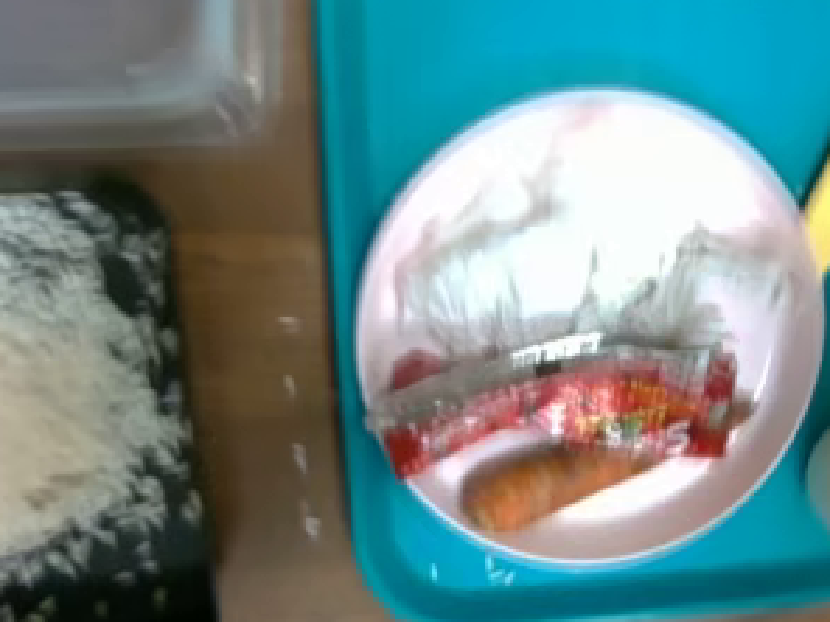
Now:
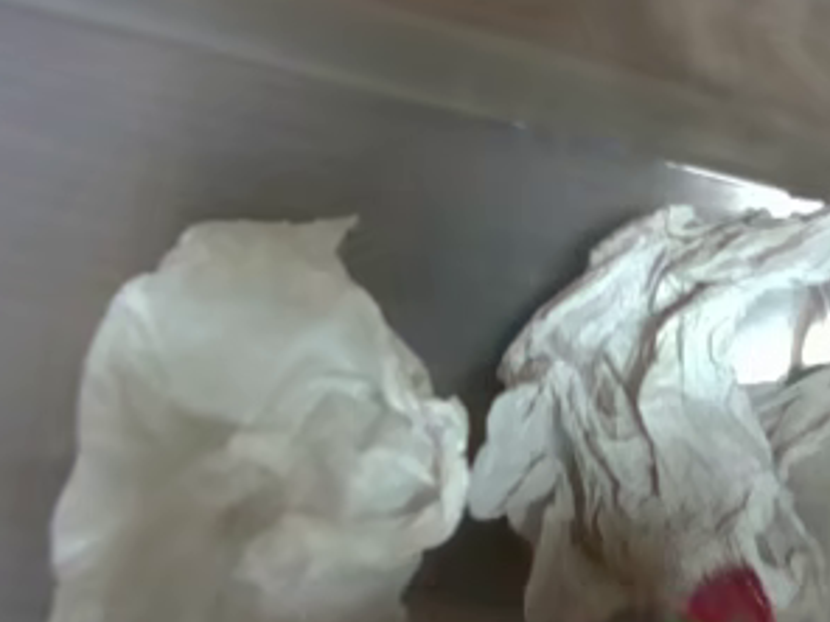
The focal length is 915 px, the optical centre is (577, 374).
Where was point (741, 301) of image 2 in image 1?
out of view
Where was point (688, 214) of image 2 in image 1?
out of view
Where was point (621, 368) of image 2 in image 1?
out of view
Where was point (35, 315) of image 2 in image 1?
out of view
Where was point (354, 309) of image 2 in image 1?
out of view
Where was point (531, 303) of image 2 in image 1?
out of view
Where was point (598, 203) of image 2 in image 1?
out of view
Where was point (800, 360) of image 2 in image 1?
out of view
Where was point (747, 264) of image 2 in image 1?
out of view
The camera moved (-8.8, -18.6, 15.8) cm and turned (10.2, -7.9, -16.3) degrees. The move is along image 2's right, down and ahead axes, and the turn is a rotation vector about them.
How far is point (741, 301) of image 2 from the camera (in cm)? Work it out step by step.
In image 1: out of view, so can't triangulate
Depth by eye ≈ 17.3 cm
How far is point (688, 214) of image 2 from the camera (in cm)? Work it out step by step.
In image 1: out of view, so can't triangulate
Depth by eye ≈ 17.4 cm
